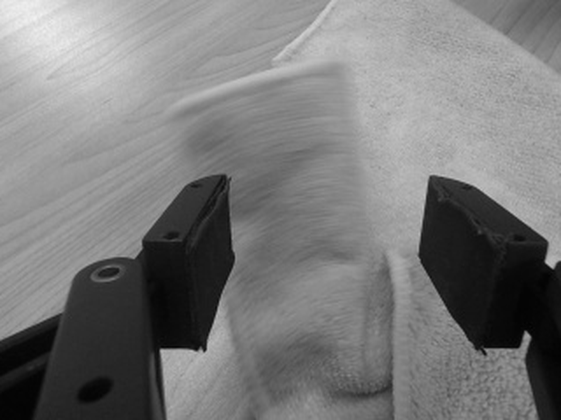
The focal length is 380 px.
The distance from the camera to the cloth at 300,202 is 16 centimetres.
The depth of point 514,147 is 18 centimetres.
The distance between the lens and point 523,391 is 12 centimetres.
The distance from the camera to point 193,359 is 14 centimetres.
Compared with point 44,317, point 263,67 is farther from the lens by 6 centimetres.
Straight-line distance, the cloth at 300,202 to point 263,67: 9 centimetres.
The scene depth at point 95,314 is 6 centimetres.
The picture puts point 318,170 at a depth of 16 centimetres.
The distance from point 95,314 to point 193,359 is 9 centimetres.
